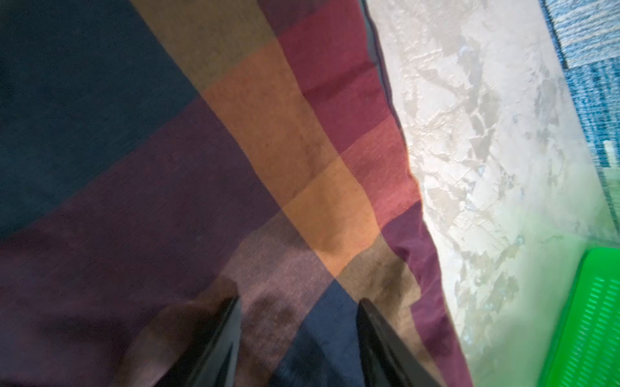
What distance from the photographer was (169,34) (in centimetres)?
7.2

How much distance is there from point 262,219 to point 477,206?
17.5 centimetres

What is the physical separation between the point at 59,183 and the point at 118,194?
0.015 metres

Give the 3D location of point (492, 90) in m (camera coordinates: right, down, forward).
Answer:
(0.139, -0.064, 0.155)

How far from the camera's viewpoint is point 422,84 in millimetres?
125

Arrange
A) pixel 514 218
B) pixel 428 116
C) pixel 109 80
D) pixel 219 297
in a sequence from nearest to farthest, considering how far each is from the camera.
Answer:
pixel 109 80 < pixel 219 297 < pixel 428 116 < pixel 514 218

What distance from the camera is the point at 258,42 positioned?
0.083m

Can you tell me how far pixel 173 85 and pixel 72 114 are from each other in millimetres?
29

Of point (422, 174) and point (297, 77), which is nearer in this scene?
point (297, 77)

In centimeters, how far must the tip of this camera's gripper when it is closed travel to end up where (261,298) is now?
1.7

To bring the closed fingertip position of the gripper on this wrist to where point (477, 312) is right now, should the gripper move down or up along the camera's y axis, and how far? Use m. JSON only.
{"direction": "down", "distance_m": 0.058}

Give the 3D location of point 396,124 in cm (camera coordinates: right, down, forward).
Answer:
(5.4, -3.2, 11.9)

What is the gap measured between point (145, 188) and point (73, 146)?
22mm

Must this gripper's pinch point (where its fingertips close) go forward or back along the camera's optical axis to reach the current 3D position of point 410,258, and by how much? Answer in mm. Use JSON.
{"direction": "forward", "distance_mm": 41}

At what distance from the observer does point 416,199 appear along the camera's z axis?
0.131m

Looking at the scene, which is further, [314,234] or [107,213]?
[314,234]

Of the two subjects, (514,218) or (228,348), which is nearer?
(228,348)

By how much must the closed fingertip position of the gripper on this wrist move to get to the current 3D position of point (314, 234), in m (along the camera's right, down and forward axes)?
(0.009, -0.029, 0.012)

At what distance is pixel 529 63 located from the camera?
170mm

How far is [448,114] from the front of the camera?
13.8 centimetres

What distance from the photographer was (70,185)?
67mm

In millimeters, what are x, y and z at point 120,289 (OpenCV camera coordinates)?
(-62, 34, 76)

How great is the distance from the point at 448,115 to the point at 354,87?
0.079 metres

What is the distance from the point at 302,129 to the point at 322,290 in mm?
77

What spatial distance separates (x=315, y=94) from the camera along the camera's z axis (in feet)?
0.316

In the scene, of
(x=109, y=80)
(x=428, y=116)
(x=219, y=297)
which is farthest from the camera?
(x=428, y=116)

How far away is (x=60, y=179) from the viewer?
66mm
